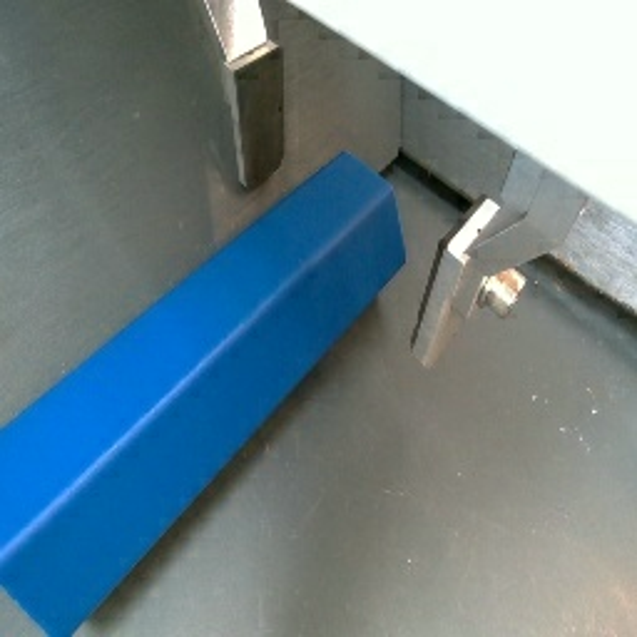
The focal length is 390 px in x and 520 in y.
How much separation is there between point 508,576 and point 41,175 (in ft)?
0.620

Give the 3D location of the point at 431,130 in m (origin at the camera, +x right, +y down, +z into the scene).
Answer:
(0.068, -0.080, 0.217)

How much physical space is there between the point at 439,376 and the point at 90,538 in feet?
0.436

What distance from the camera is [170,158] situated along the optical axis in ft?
0.505

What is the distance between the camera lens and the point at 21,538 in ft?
0.300

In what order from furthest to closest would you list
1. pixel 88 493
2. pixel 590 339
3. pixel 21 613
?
pixel 590 339
pixel 21 613
pixel 88 493

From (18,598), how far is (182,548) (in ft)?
0.160

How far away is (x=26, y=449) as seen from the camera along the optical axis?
0.332 ft

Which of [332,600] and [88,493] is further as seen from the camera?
[332,600]

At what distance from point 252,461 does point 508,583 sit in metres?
0.094

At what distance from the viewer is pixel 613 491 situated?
0.476 feet

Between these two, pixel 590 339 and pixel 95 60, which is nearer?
pixel 95 60

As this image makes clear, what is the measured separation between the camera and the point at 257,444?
0.151m

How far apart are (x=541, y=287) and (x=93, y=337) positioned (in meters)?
0.201

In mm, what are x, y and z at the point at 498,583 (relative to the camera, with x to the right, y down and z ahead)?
(63, 66, 130)

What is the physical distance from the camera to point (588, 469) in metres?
0.149

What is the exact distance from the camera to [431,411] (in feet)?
0.521

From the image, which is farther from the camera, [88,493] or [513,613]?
[513,613]

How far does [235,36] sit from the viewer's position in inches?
5.99

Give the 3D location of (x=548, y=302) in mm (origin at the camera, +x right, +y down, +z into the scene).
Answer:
(115, -7, 188)

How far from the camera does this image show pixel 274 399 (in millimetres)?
134

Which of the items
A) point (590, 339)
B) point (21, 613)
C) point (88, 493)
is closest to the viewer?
point (88, 493)

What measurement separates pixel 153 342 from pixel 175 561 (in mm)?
58
